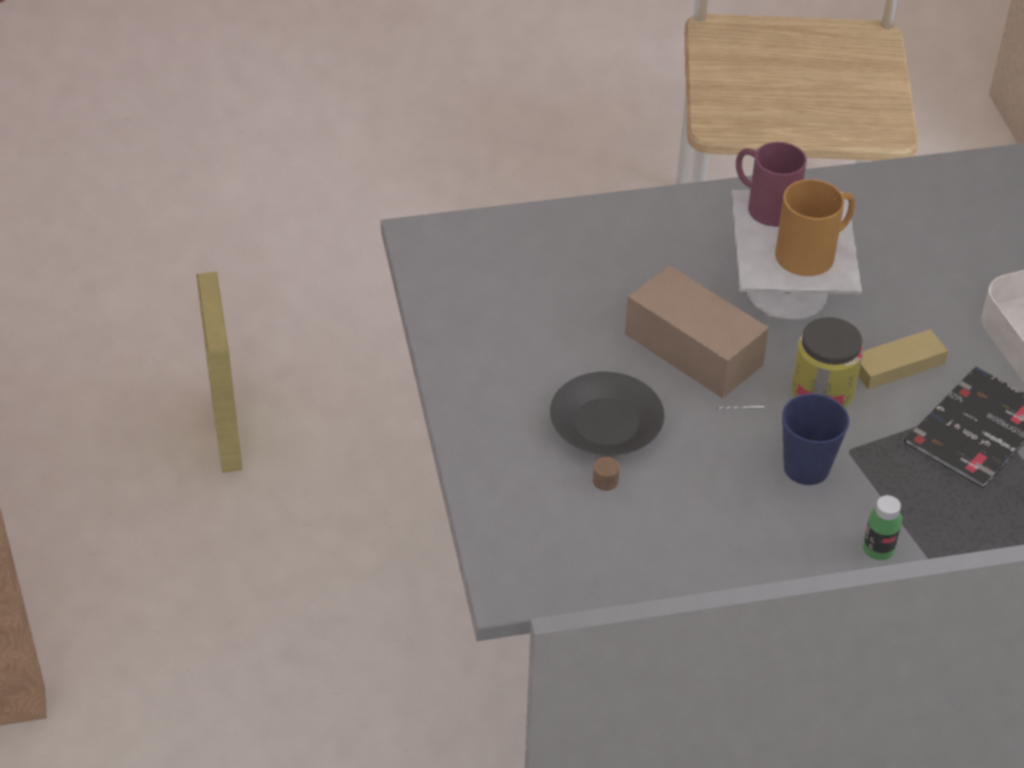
Comparing how far point x=176, y=467 and the book located at x=973, y=427 are from the camera, the farther is point x=176, y=467.
Comparing how far point x=710, y=176 and the jar located at x=828, y=360 are from the camera, the farther is point x=710, y=176.
The block located at x=901, y=359 sits 2.90 metres from the camera.
The picture puts the mug located at x=771, y=178 at a depth of 2.91 metres.
As far as I can tell, point x=659, y=521 is 2.72 metres from the camera.
